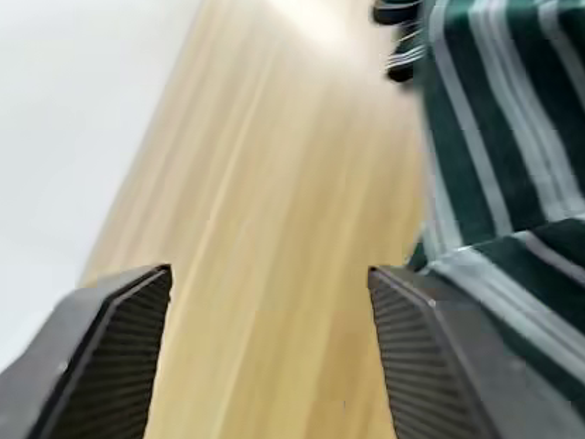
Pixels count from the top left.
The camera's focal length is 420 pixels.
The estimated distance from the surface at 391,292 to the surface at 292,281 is 19 cm.
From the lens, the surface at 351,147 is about 29 cm away.
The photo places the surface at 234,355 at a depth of 29 cm.
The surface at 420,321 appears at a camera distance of 7 cm.
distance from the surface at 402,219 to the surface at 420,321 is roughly 16 cm
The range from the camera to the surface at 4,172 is 57 cm.
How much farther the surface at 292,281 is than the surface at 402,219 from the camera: 5 cm.
